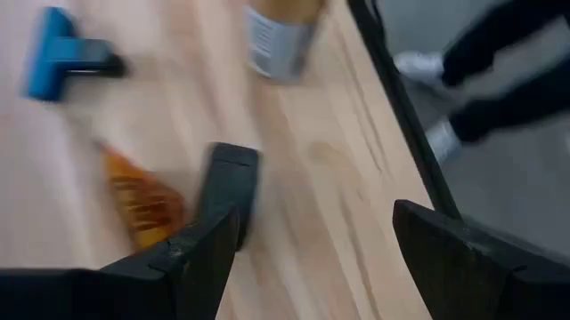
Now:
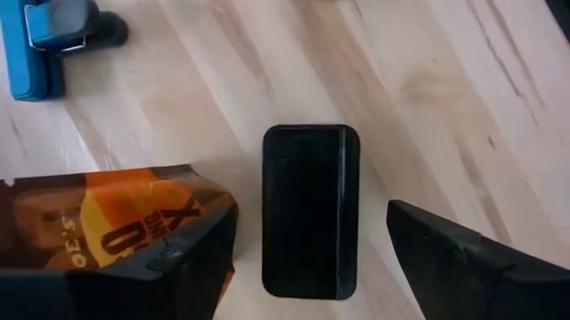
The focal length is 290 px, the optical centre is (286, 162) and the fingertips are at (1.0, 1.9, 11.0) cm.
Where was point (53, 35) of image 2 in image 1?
[75, 60]
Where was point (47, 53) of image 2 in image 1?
[59, 70]
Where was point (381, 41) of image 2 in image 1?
[300, 118]
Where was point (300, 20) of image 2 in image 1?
[250, 94]
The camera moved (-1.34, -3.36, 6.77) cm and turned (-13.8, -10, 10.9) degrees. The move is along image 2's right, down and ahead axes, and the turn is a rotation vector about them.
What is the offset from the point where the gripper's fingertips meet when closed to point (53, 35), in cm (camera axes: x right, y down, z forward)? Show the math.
Same point in image 1: (75, 60)
Lens distortion: small
Without the rotation = (75, 60) rotated by (13.8, 10, -10.9) degrees = (107, 29)
Parallax in x = 107 - 53 = 54 px
Pixels from centre = 107 - 286 = -179 px
Depth = (focal length * move right - pixels from centre * move ahead) / parallax = (290 * (-1.34) - (-179) * 6.77) / 54 = (-388.6 - (-1211.83)) / 54 = 823.23 / 54 = 15.2 cm
Right of the camera: about -12.4 cm
Down from the camera: about -6.8 cm
From the fingertips = (right, down, depth) - fingertips = (-12.4, -6.8, 15.2) - (1.0, 1.9, 11.0) = (-13.4, -8.7, 4.2) cm
Between the fingers? no
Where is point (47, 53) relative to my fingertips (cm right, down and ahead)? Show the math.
Same point in image 1: (59, 70)
Lens distortion: small
Without the rotation = (59, 70) rotated by (13.8, 10, -10.9) degrees = (98, 43)
Parallax in x = 98 - 47 = 51 px
Pixels from centre = 98 - 286 = -188 px
Depth = (focal length * move right - pixels from centre * move ahead) / parallax = (290 * (-1.34) - (-188) * 6.77) / 51 = (-388.6 - (-1272.76)) / 51 = 884.16 / 51 = 17.3 cm
Right of the camera: about -14.5 cm
Down from the camera: about -6.6 cm
From the fingertips = (right, down, depth) - fingertips = (-14.5, -6.6, 17.3) - (1.0, 1.9, 11.0) = (-15.5, -8.5, 6.3) cm
Between the fingers? no
